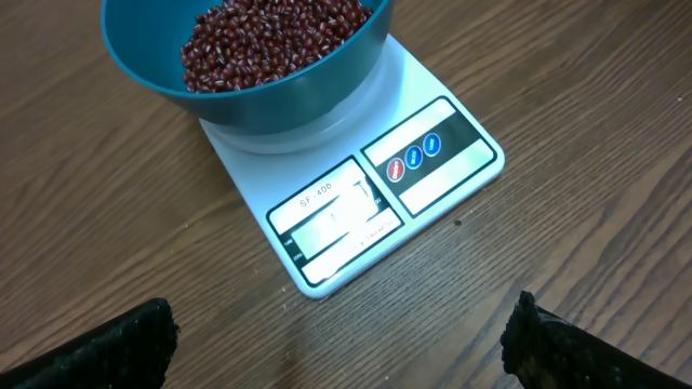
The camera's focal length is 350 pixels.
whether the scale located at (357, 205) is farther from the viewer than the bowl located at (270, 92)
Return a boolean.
True
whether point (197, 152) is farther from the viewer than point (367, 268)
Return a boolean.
True
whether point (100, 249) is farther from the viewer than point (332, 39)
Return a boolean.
True
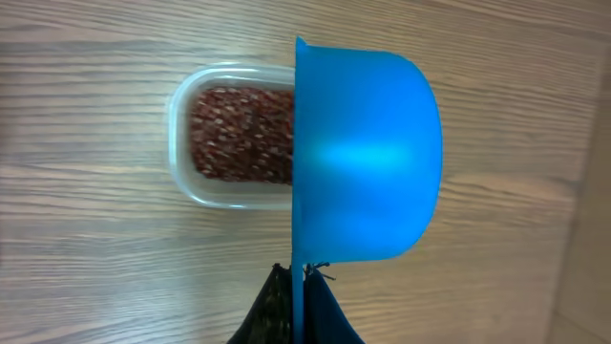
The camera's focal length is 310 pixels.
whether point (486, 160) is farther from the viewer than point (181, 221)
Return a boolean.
True
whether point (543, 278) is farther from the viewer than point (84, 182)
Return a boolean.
True
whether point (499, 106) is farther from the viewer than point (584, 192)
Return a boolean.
False
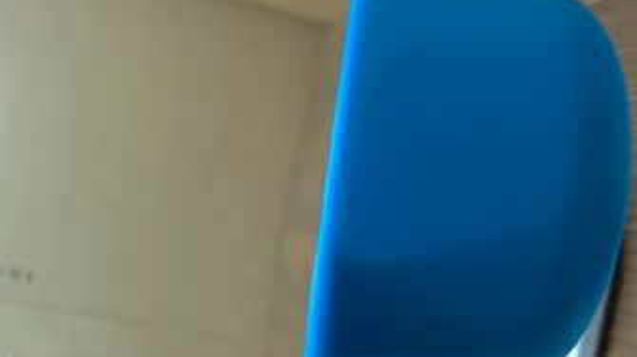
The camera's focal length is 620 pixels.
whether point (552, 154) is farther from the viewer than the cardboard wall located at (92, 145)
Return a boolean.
False
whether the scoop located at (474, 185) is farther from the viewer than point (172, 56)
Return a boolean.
False
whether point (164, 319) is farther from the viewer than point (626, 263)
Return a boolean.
True
